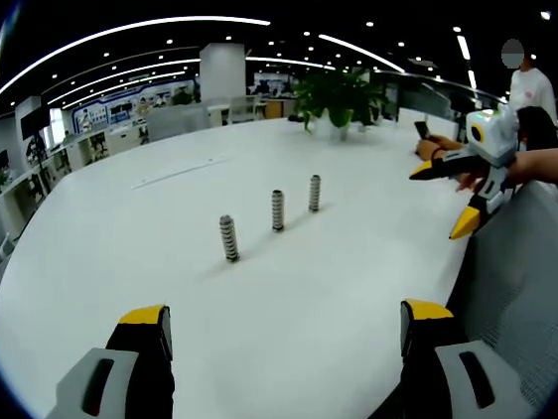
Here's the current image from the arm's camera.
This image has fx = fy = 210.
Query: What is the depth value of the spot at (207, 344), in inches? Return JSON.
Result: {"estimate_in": 5.9}
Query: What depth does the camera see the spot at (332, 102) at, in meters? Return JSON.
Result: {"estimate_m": 0.659}
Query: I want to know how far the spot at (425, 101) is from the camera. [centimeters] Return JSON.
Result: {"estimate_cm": 460.4}
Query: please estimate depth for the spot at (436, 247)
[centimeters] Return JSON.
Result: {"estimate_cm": 24.4}
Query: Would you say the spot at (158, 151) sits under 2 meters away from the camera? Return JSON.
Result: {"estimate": true}
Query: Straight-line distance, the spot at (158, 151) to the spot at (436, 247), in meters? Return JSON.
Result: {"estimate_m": 0.896}
